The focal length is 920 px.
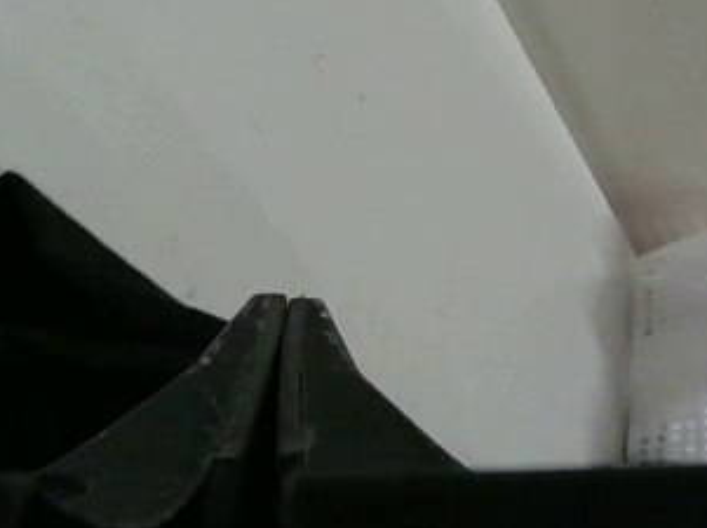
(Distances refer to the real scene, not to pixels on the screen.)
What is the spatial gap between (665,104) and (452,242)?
0.323m

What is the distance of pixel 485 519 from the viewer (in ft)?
0.110

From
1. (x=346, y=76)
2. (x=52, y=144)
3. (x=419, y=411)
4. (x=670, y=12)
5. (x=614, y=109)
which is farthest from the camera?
(x=614, y=109)

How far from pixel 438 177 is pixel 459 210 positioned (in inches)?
1.28

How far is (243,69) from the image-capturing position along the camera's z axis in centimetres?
39.2

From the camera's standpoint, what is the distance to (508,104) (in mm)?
660

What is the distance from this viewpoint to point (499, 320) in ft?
1.984

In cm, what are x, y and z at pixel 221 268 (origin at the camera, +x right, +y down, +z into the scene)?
(-5.3, 0.2, 36.7)

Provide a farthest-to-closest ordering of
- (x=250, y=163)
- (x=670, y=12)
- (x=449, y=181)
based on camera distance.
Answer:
(x=670, y=12) → (x=449, y=181) → (x=250, y=163)

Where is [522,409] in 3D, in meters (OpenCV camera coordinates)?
(0.113, 0.097, 0.626)

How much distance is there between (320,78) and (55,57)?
16.8 centimetres

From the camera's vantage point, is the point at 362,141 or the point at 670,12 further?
the point at 670,12

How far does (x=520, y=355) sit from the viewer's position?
2.073 feet

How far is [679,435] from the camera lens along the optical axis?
78.4cm

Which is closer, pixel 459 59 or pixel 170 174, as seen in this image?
pixel 170 174

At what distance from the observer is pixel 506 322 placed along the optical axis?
2.022 ft

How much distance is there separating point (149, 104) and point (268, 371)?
0.250m

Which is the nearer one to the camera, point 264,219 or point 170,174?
point 170,174

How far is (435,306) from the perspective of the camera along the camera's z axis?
527mm

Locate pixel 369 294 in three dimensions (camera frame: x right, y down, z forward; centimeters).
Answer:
(0.8, 1.5, 46.4)

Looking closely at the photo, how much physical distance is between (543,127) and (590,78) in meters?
0.082

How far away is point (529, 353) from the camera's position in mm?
645

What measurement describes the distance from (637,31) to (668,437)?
339mm
